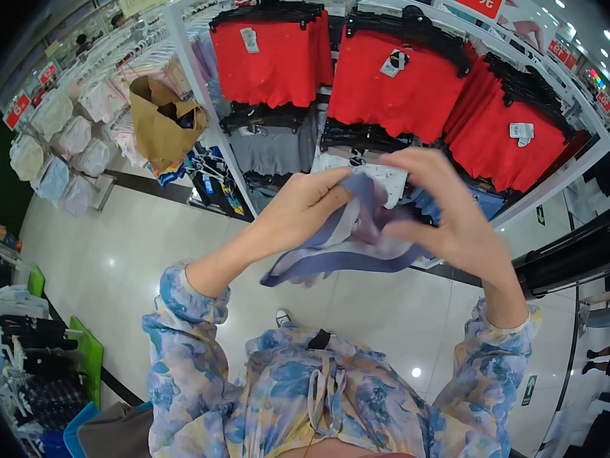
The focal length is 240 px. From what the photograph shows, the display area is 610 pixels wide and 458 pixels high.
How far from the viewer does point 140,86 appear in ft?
1.620

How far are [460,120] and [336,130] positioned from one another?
1.274 ft

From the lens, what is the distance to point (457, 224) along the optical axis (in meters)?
0.169

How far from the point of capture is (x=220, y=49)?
494mm

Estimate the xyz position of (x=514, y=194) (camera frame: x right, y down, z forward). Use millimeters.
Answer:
(751, -141, 584)

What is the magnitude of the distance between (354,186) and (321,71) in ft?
1.828

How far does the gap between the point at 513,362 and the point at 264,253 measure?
0.363 meters

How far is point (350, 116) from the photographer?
1.940 ft

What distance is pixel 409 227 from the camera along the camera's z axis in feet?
0.670

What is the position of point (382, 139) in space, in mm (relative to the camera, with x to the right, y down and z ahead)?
(252, -300, 710)

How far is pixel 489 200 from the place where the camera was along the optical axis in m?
0.651

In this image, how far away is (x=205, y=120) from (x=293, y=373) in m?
0.713

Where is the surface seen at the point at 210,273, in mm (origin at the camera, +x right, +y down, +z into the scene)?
(-106, 49, 244)

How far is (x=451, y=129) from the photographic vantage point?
548 millimetres

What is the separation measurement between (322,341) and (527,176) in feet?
2.480

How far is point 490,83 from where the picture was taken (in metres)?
0.345

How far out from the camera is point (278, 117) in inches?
27.90
